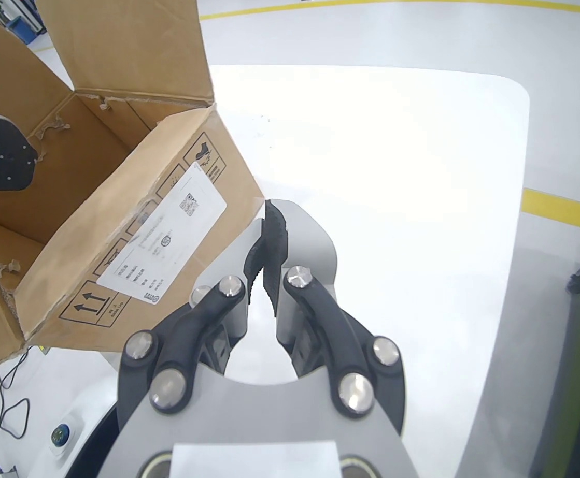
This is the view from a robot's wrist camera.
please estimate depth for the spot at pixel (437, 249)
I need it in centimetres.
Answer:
It's 27.3 cm away.
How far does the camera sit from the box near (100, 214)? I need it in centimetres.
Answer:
I'd say 19.2 cm.
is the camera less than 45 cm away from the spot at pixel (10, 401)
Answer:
no
